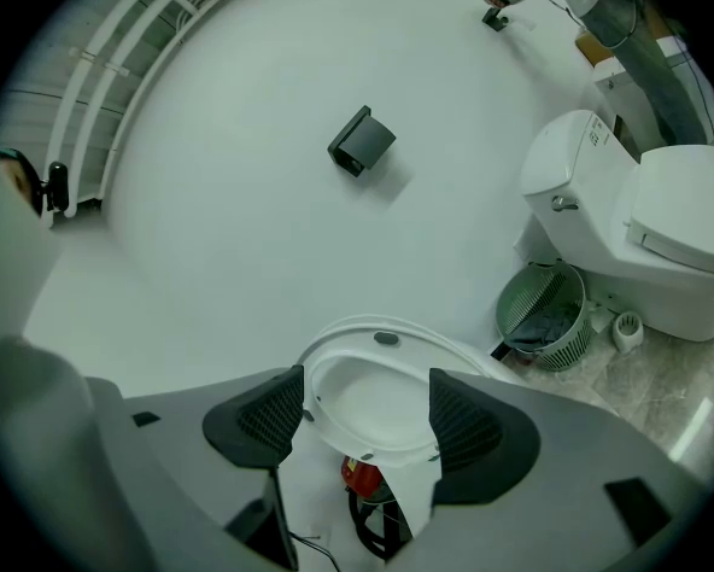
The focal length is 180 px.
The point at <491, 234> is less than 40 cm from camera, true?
no
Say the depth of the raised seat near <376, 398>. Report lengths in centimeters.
37.5 cm
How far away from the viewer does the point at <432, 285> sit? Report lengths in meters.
0.638 m
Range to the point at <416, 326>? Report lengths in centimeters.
32.2 cm
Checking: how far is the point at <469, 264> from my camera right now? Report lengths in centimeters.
60.9 cm
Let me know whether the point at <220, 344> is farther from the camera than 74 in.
no
